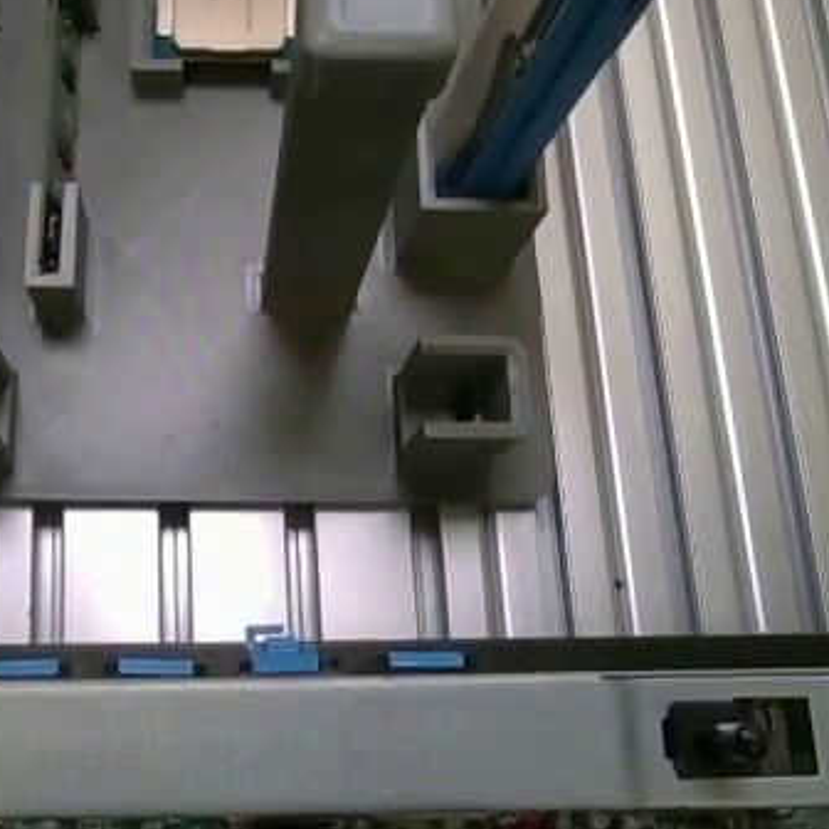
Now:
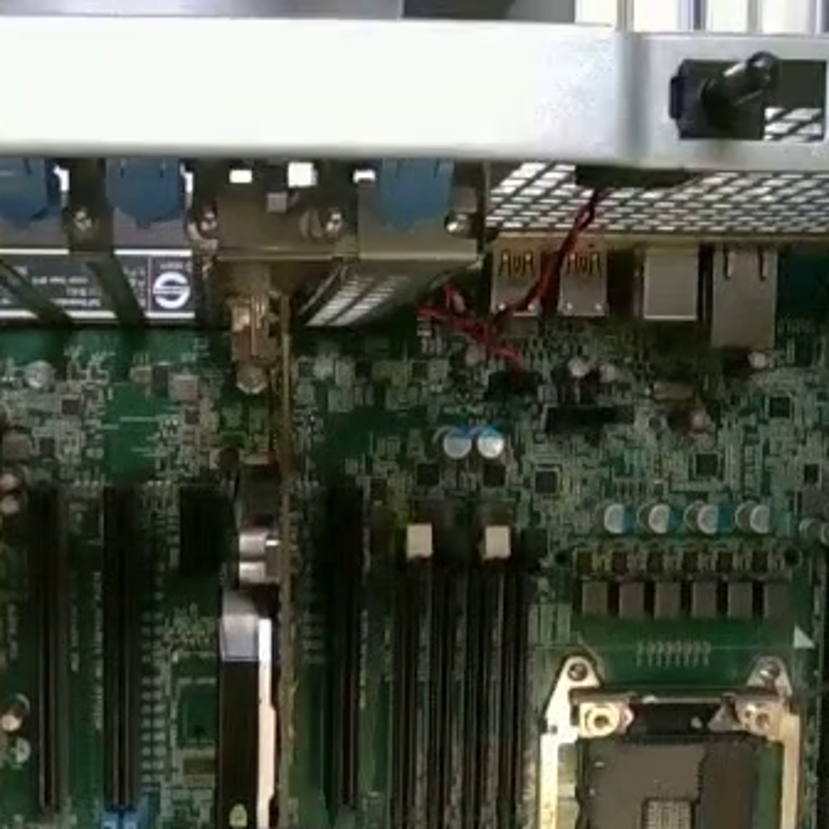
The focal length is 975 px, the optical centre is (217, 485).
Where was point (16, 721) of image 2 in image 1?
out of view
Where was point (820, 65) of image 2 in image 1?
[801, 702]
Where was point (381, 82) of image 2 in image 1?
[384, 740]
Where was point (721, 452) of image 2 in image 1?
out of view
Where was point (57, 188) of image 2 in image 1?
hidden
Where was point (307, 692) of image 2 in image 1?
out of view
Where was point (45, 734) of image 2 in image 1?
out of view
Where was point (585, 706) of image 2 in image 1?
out of view
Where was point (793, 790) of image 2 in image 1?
out of view
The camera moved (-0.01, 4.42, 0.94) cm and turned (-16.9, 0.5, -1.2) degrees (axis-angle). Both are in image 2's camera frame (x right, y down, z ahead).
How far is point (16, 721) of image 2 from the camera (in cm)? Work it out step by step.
Match in image 1: out of view, so can't triangulate
Depth by eye ≈ 26.8 cm
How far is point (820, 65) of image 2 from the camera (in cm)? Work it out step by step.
Match in image 1: (801, 702)
Lens distortion: too large to triangulate
Depth by eye ≈ 11.9 cm
